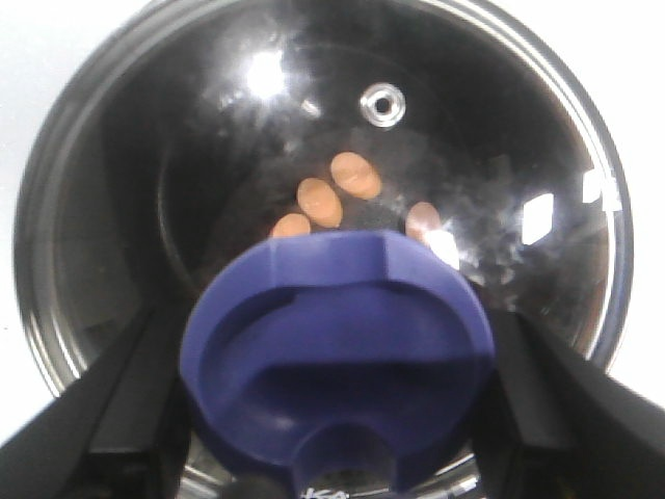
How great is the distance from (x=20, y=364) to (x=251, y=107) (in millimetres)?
165

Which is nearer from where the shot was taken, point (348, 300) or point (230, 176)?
point (348, 300)

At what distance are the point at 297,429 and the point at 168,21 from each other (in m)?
0.111

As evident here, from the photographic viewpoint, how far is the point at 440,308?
0.083 meters

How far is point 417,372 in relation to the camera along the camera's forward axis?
0.088 meters

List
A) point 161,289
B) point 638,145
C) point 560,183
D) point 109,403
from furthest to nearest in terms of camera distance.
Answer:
point 638,145 → point 161,289 → point 560,183 → point 109,403

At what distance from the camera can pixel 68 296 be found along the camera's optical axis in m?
0.155

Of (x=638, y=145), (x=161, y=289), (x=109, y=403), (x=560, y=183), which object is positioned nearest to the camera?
(x=109, y=403)

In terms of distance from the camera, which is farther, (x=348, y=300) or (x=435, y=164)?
(x=435, y=164)

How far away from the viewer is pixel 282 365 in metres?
0.088

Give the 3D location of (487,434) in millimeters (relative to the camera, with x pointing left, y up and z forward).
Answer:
(-27, -36, 89)

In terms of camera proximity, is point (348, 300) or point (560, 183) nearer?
point (348, 300)

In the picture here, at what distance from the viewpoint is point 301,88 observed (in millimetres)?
218

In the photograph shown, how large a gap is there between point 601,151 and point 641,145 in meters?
0.118

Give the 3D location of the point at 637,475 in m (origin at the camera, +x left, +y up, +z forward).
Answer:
(-0.040, -0.032, 0.067)

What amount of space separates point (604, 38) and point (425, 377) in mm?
210

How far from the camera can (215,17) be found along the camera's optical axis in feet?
0.467

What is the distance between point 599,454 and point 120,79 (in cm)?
14.0

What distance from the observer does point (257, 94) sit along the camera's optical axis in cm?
21.5

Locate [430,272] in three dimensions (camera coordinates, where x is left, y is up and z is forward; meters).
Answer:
(-0.015, -0.007, 0.081)

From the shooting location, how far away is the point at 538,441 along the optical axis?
0.076 metres

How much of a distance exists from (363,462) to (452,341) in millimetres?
28

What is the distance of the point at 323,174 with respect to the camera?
230mm
